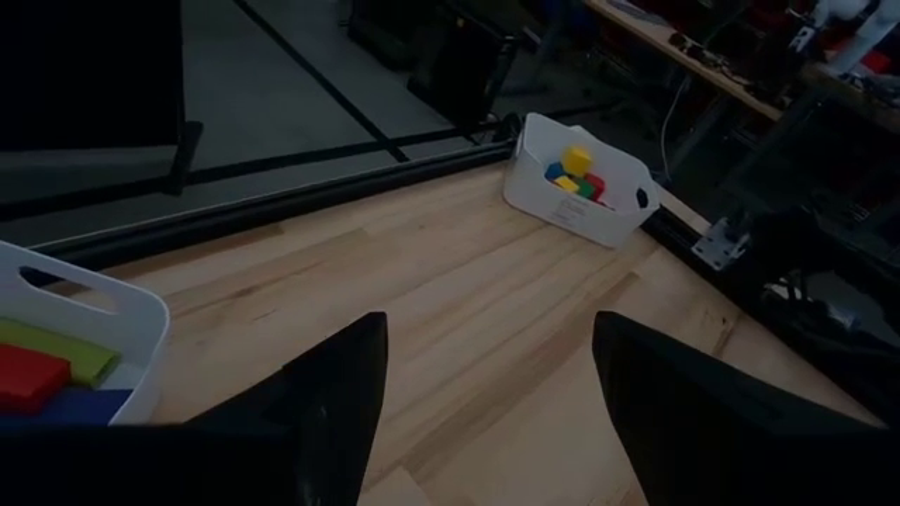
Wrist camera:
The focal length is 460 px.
1. If this photo were mirrored left to right, would the red cube at pixel <35, 373> end up on the right half?
A. yes
B. no
A. yes
2. To move the red cube at pixel <35, 373> to the centre of the picture, should it be slid left or right?
A. left
B. right
B. right
3. With columns numbered from the left edge, is the column shift that would bring the green block at pixel <92, 359> to the centre negative or positive?
A. positive
B. negative
A. positive
